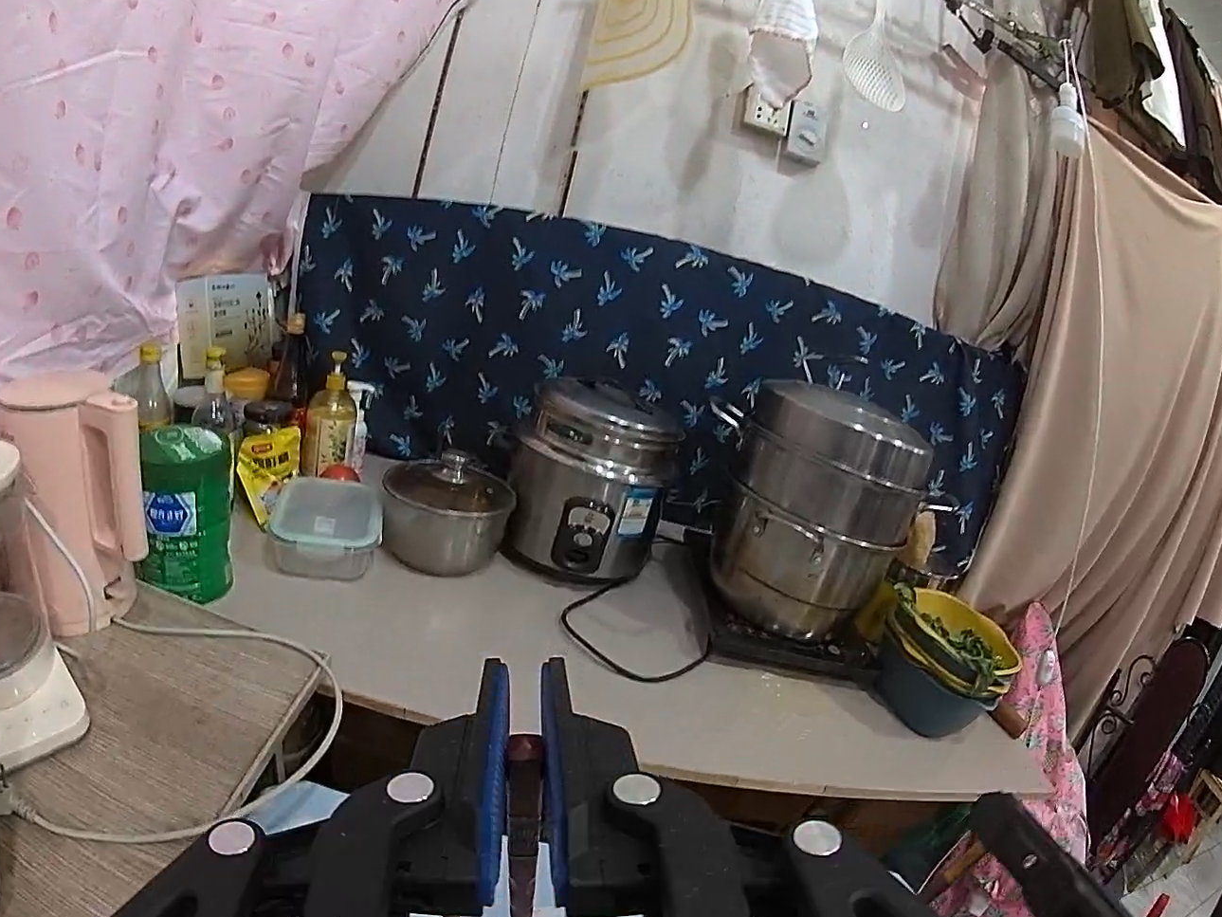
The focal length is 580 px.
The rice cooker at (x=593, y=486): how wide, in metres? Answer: It measures about 0.222 metres.
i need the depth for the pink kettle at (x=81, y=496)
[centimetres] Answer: 41.7 centimetres or so.
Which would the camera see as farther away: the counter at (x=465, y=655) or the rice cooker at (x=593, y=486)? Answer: The rice cooker is further away.
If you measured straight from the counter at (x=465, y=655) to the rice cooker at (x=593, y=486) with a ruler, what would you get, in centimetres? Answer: Around 28.4 centimetres, point to point.
